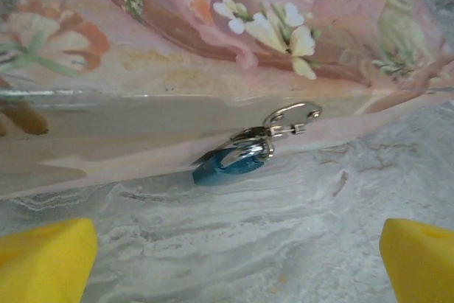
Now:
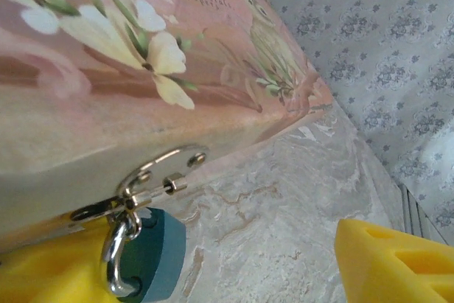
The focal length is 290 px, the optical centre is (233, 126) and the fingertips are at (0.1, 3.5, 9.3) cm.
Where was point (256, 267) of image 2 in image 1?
[387, 199]
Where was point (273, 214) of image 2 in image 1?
[409, 168]
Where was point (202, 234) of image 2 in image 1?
[348, 162]
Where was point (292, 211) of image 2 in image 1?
[428, 171]
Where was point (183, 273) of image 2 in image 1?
[333, 182]
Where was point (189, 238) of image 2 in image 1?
[338, 162]
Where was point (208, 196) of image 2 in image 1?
[354, 139]
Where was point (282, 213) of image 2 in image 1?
[418, 170]
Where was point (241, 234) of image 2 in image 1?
[378, 173]
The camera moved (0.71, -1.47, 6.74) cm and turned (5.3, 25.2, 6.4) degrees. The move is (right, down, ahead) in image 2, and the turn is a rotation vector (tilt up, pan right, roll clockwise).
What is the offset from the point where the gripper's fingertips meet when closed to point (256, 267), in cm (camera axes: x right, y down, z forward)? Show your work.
In image 1: (387, 199)
Lens distortion: small
Without the rotation = (387, 199) rotated by (-5.3, -25.2, -6.4) degrees = (257, 208)
Disparity in y = 208 - 267 = -59 px
Pixels from centre = 208 - 126 = 82 px
Depth = (focal length × move down - pixels from centre × move ahead) / disparity = (290 × (-1.47) - 82 × 6.74) / (-59) = (-426.3 - 552.68) / (-59) = -978.98 / (-59) = 16.6 cm
Right of the camera = (x - centre x) × depth / focal length = (256 - 233) × 16.6 / 290 = 1.3 cm
Down from the camera = (y - centre y) × depth / focal length = (267 - 126) × 16.6 / 290 = 8.1 cm
Offset = (right, down, depth) - fingertips = (1.3, 8.1, 16.6) - (0.1, 3.5, 9.3) = (1.2, 4.6, 7.3) cm
Would the fingertips close on that exact spot? no
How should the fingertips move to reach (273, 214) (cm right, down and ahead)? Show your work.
In image 1: (409, 168)
Lens distortion: small
Without the rotation = (409, 168) rotated by (-5.3, -25.2, -6.4) degrees = (269, 177)
Disparity in y = 177 - 214 = -37 px
Pixels from centre = 177 - 126 = 51 px
Depth = (focal length × move down - pixels from centre × move ahead) / disparity = (290 × (-1.47) - 51 × 6.74) / (-37) = (-426.3 - 343.74) / (-37) = -770.04 / (-37) = 20.8 cm
Right of the camera = (x - centre x) × depth / focal length = (273 - 233) × 20.8 / 290 = 2.9 cm
Down from the camera = (y - centre y) × depth / focal length = (214 - 126) × 20.8 / 290 = 6.3 cm
Offset = (right, down, depth) - fingertips = (2.9, 6.3, 20.8) - (0.1, 3.5, 9.3) = (2.8, 2.8, 11.5) cm
Would the fingertips close on that exact spot? no
